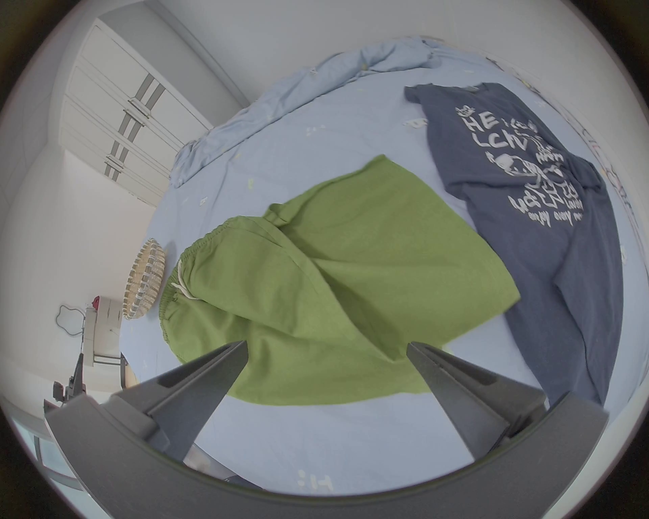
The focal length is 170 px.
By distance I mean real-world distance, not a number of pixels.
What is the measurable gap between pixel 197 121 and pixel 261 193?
47.91 inches

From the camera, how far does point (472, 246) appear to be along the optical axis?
14.5 centimetres

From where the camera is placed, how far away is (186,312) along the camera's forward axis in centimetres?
27.2

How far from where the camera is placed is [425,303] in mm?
151

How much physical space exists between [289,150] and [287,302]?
35.0cm

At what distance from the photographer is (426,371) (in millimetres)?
69

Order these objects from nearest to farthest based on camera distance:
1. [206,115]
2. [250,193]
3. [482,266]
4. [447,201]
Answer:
[482,266]
[447,201]
[250,193]
[206,115]

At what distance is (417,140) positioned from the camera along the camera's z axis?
232mm

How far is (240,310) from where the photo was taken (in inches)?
8.00

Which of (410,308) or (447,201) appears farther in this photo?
(447,201)

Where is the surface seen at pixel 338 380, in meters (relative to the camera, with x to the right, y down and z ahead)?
(0.015, 0.124, 0.158)

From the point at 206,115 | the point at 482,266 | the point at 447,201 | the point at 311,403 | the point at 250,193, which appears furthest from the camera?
the point at 206,115

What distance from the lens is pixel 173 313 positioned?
275mm

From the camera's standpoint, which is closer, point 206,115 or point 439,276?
point 439,276

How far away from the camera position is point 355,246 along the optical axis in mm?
199

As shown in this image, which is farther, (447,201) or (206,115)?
(206,115)

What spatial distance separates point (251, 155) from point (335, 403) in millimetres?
582

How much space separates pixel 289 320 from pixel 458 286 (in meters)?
0.179

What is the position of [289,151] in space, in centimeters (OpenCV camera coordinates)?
(-8.0, -25.1, 36.2)

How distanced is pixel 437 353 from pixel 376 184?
0.693 ft

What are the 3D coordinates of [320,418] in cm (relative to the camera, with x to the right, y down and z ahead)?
(-0.4, 17.3, 15.0)

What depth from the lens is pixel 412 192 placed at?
195 mm

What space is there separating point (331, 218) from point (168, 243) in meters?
0.629
